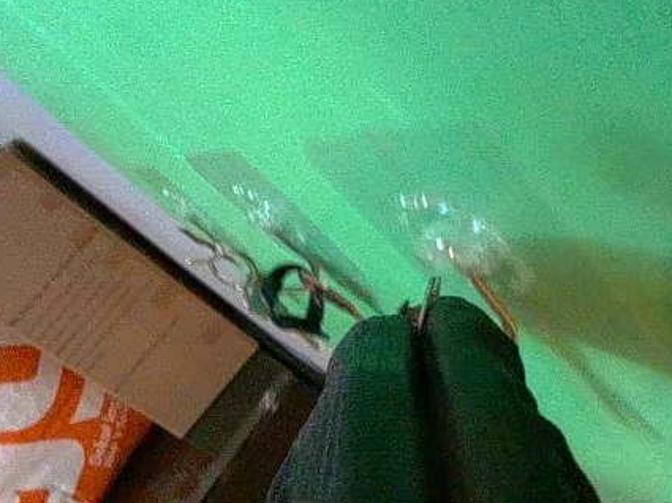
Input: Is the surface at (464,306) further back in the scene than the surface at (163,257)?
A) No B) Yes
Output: A)
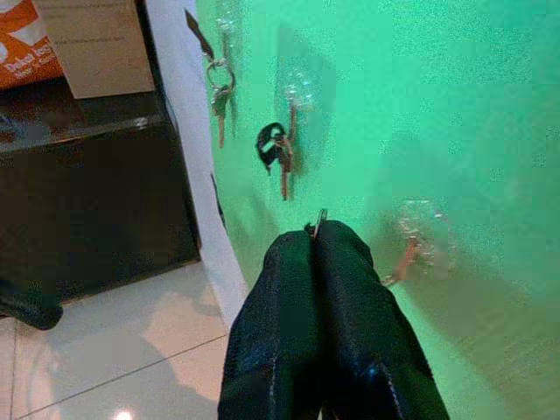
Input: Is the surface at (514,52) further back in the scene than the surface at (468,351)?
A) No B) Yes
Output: A)
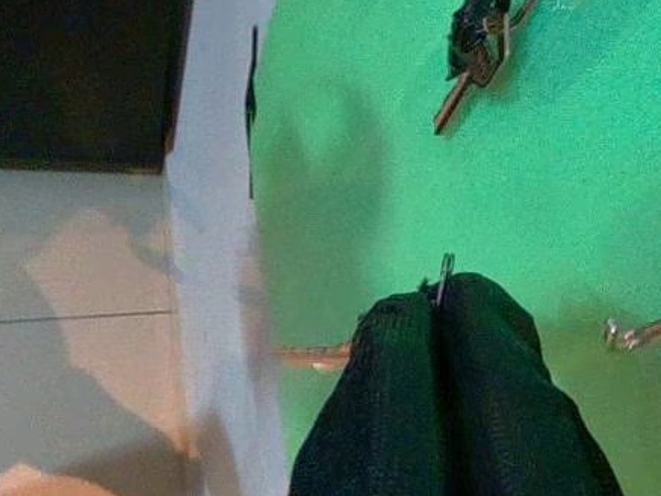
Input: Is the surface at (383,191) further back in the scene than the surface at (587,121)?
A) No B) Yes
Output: B)
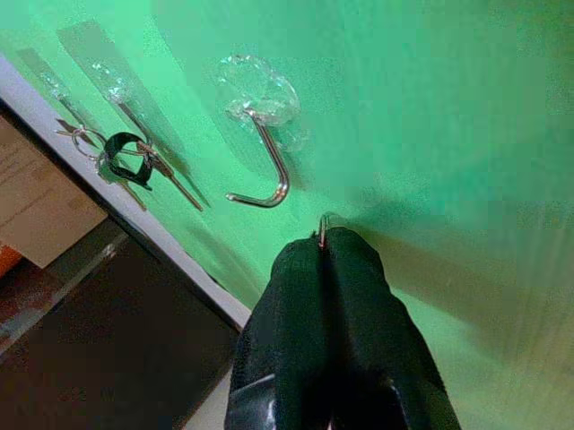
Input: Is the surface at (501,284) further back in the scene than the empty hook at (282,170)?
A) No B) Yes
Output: A)
